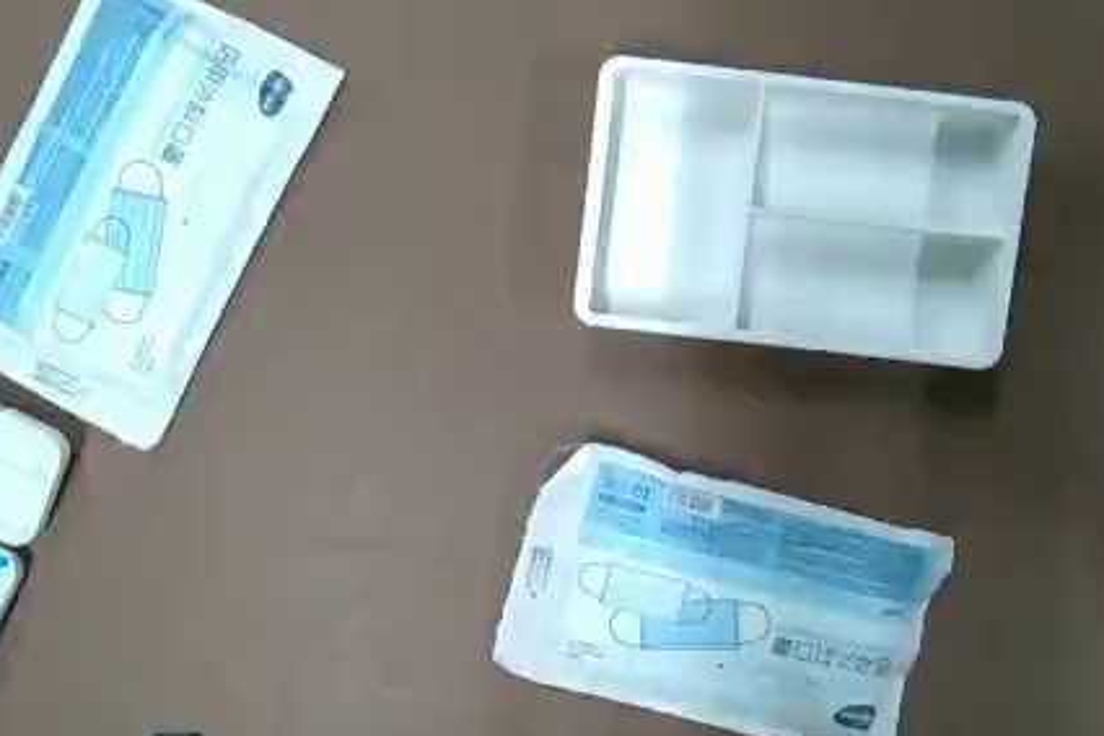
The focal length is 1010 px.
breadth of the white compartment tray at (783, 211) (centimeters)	14.4
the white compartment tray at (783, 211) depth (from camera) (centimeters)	56.3
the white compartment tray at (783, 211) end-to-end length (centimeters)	23.7
